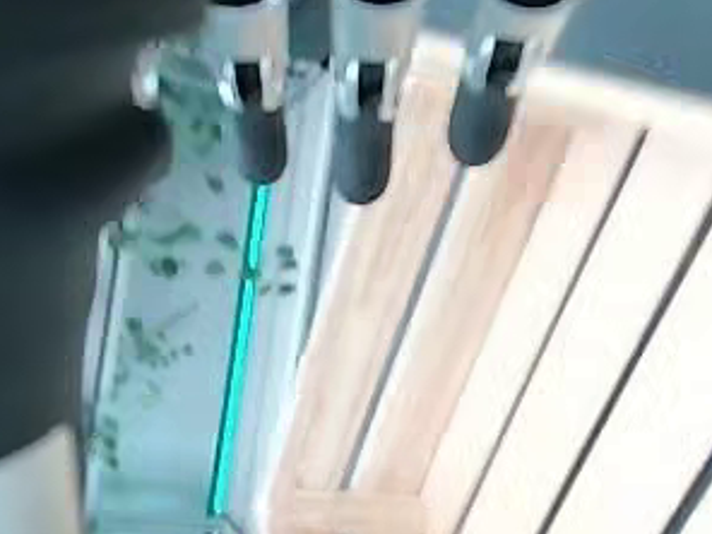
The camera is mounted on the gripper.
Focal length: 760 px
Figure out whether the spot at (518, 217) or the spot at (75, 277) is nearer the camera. the spot at (75, 277)
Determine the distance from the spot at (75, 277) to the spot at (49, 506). 1.0in
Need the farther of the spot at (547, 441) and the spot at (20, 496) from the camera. the spot at (547, 441)
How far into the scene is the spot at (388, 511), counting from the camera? 18.4in
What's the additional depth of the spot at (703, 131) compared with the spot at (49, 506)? 4.7in
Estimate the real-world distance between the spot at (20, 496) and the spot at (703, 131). 6.8in
